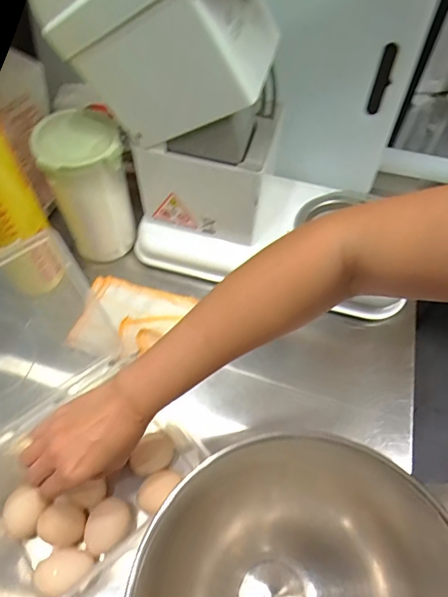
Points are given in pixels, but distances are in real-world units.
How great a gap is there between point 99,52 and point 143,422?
35.8 cm

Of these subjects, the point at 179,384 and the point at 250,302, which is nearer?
the point at 250,302

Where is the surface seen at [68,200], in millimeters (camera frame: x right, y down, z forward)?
(-198, -124, 560)

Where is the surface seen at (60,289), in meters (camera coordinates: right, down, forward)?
(-0.232, -0.013, 0.628)

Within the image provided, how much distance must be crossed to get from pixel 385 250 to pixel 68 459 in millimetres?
296

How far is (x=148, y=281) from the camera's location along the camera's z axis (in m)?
0.733

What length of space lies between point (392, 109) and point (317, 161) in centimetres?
15.5

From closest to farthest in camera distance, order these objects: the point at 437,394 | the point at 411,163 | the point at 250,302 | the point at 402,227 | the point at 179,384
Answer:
the point at 402,227 < the point at 250,302 < the point at 179,384 < the point at 411,163 < the point at 437,394

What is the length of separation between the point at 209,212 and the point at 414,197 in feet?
1.120

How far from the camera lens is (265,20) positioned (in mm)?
475

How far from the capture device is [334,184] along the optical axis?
89.0 cm

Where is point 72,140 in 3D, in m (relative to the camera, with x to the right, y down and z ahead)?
(-0.179, -0.186, 0.520)

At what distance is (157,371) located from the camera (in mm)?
361

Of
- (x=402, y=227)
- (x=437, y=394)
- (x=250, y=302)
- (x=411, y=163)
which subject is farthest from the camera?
(x=437, y=394)

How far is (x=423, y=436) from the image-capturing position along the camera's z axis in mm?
1494

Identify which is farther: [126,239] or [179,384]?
[126,239]

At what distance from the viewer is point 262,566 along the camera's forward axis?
451 mm

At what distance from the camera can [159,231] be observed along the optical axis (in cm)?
63.3

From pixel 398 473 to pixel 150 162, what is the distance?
16.88 inches

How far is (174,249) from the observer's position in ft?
2.066

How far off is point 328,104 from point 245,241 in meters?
0.239

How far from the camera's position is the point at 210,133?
47.8 centimetres

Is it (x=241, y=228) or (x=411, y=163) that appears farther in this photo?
(x=411, y=163)
